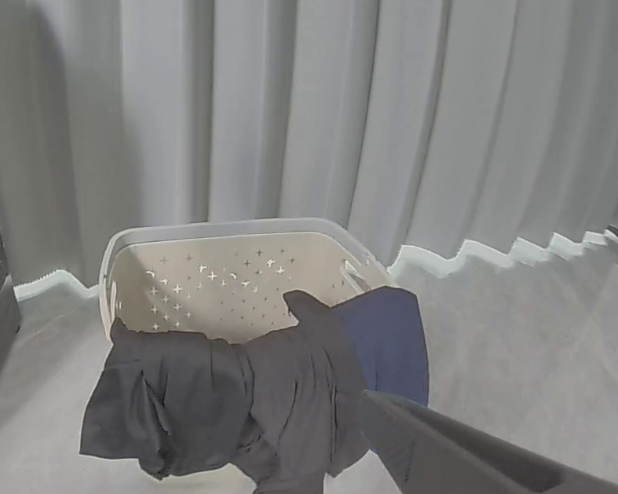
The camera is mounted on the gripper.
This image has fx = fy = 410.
* **the surface at (171,413) depth from viewpoint (inches):** 16.3
* **the surface at (132,385) depth value (inches):** 15.5
* **farther from camera (the surface at (432,326) vs the surface at (290,49)):** surface at (432,326)
* **depth reading for the surface at (187,477) (inches):** 23.6
* **the surface at (51,115) to the surface at (432,326) straight line (inches):** 41.6
